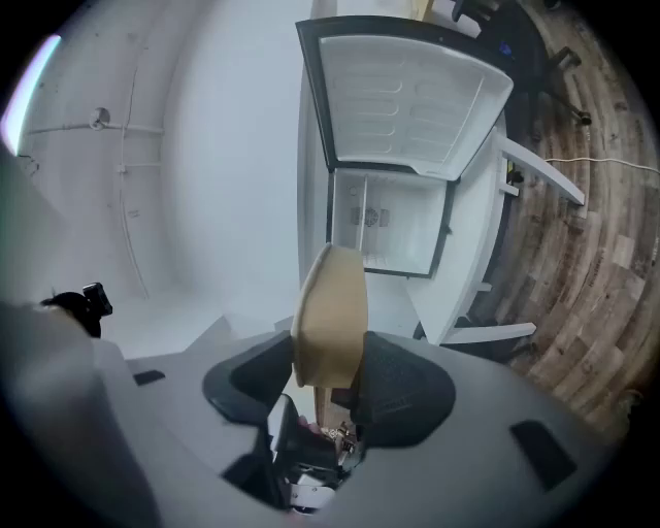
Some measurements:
depth of point (202,210)
Measure in metres. Round it. Answer in JSON. -> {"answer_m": 1.05}
depth of point (308,228)
Measure in metres. Round it. Answer in JSON. -> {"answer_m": 1.08}
depth of point (307,215)
Measure in metres. Round it. Answer in JSON. -> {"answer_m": 1.04}
depth of point (391,241)
Measure in metres. Round it. Answer in JSON. -> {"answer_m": 0.78}
depth of point (427,237)
Measure in metres. Round it. Answer in JSON. -> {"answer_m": 0.62}
